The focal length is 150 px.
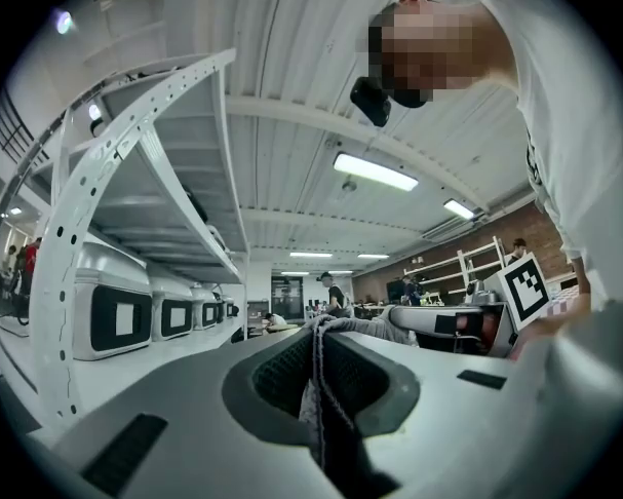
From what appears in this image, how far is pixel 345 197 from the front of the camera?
2641 mm

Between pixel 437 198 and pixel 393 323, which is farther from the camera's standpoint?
pixel 437 198

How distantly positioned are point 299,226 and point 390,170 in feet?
7.679

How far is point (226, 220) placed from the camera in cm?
119.3

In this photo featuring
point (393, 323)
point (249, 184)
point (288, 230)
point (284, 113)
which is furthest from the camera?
point (288, 230)

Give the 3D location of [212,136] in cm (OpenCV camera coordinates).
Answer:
(-42.6, -49.2, 52.0)

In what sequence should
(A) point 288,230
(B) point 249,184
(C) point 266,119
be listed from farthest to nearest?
(A) point 288,230, (B) point 249,184, (C) point 266,119

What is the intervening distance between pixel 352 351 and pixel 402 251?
18.046 ft

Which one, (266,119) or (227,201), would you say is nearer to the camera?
(227,201)

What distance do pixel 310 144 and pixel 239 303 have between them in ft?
16.204

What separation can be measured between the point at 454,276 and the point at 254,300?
609.8cm

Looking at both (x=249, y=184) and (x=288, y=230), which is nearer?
(x=249, y=184)

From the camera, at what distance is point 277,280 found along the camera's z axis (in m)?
5.036

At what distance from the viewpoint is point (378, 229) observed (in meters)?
3.623

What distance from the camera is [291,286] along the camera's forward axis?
5044 mm

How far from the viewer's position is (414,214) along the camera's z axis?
3.089 m

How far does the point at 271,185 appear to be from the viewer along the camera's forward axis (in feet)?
7.527

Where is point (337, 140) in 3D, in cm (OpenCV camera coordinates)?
(29.4, -127.9, 158.4)

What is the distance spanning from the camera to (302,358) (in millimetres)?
87

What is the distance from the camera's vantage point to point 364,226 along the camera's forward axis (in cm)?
350.0

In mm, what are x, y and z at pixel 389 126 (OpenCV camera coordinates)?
(869, -1391, 1370)

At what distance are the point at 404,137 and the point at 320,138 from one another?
102.5 centimetres

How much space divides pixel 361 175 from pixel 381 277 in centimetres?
426.9
